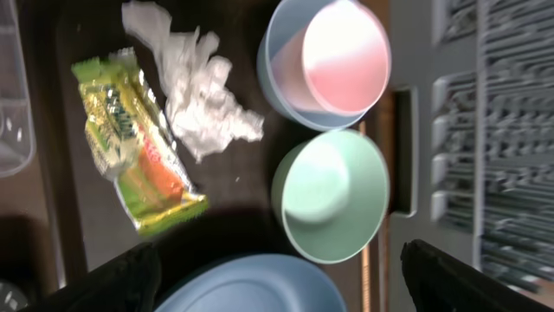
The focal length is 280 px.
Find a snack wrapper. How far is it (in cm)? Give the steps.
Position in the image: (130, 139)
Endpoints: (89, 59), (172, 224)
Size in the image = √((172 - 89)² + (224 - 59)²) = 185 px
Actual size ≈ 13.1 cm
Distance = focal length · actual size / size in the image = 280 · 13.1 / 185 = 19.8 cm
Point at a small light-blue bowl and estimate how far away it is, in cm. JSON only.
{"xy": [295, 12], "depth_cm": 22.0}
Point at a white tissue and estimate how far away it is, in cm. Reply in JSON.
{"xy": [209, 118], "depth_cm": 22.1}
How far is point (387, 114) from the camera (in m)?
0.339
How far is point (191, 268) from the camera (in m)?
0.243
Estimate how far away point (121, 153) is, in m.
0.207
